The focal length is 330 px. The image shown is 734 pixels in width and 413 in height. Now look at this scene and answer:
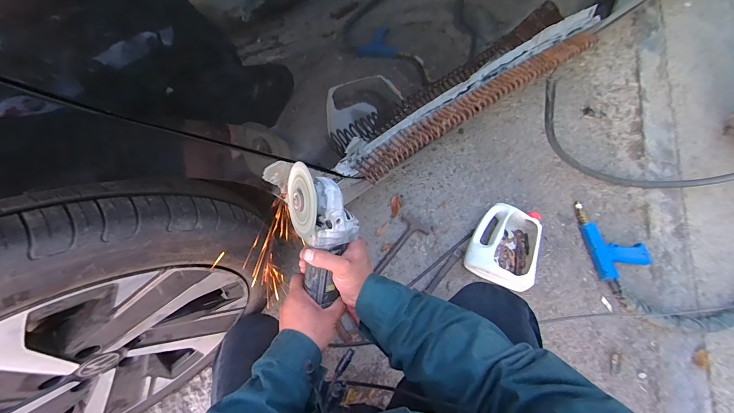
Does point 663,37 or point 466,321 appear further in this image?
point 663,37

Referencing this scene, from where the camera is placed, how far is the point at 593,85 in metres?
1.267

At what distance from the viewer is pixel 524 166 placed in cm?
110.6

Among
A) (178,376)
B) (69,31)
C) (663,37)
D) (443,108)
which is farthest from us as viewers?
(663,37)

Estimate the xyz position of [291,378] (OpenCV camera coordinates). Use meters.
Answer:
(-0.094, 0.214, 0.413)

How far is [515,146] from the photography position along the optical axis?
114.5 centimetres

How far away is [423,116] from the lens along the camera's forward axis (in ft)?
2.090

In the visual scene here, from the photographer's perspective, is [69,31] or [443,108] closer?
[69,31]

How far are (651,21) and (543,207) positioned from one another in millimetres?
1120

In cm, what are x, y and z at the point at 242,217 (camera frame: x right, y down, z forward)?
(-19.5, 1.7, 52.1)

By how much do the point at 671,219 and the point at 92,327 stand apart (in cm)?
139.9

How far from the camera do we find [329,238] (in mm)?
446

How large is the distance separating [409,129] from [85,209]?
486 mm

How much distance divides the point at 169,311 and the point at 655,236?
1253 millimetres

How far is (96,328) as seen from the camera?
18.16 inches

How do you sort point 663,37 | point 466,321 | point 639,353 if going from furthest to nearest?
point 663,37 > point 639,353 > point 466,321

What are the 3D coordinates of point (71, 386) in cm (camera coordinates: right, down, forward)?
(-46.5, 28.3, 52.2)

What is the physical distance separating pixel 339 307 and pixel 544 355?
0.900ft

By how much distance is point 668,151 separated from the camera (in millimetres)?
1106

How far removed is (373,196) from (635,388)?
83.7 cm

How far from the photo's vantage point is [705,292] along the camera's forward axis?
0.903 meters

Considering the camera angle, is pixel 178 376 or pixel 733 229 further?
pixel 733 229

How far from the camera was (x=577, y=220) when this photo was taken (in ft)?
3.300
